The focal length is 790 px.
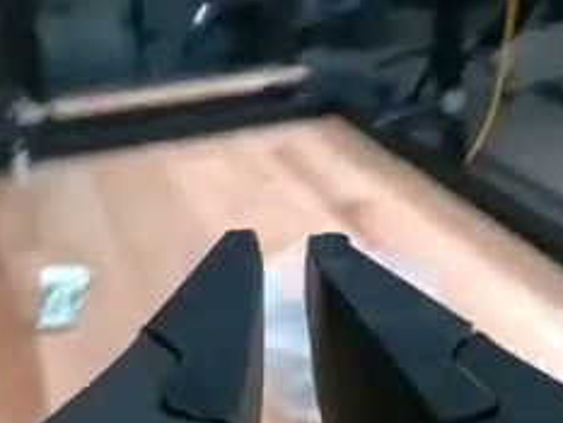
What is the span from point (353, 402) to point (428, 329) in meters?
0.013

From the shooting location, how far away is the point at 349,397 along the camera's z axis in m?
0.086

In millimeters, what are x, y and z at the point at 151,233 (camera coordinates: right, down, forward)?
(-96, 15, 575)

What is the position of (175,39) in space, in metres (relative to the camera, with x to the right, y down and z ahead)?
(-0.443, -0.713, 3.183)

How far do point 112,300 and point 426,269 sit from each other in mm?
202

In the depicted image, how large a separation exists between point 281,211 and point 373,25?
2428 mm

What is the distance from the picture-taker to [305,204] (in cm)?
61.4

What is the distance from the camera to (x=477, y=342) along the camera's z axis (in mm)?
76

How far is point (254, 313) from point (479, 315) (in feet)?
1.347

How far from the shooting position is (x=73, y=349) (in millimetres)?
446

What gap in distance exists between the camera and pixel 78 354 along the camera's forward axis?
444 millimetres

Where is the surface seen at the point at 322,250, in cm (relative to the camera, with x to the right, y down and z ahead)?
(0.5, 0.5, 10.1)

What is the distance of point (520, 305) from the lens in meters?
0.482

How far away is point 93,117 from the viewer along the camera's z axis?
77.2 cm

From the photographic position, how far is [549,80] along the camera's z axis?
351.8 cm

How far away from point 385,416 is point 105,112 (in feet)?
2.425

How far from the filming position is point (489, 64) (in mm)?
3095

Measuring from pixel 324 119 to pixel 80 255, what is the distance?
336mm
